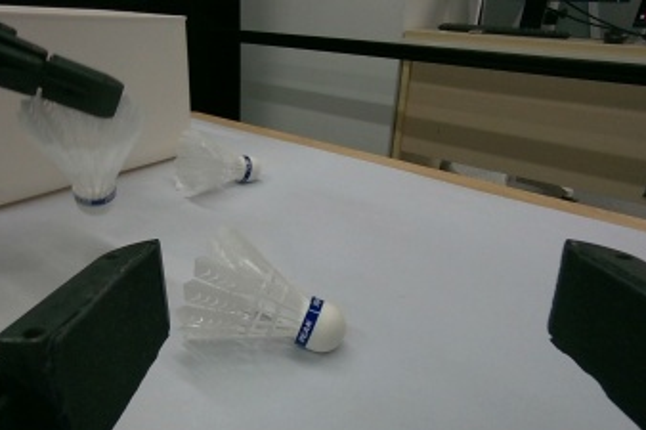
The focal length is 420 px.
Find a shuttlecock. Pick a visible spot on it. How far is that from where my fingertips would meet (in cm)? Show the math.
Where the fingertips would meet: at (353, 253), depth: about 11.2 cm
Shuttlecock: at (86, 142), depth: about 25.0 cm
Forward = object depth - fingertip depth = 25.0 - 11.2 = 13.8 cm
Right of the fingertips: about -15.0 cm
Down from the fingertips: about -5.9 cm
Distance = sqrt(forward^2 + right^2 + down^2) = sqrt(13.8^2 + (-15.0)^2 + (-5.9)^2) = 21.2 cm
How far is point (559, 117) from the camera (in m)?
1.251
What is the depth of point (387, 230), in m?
0.342
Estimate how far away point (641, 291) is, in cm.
7.5
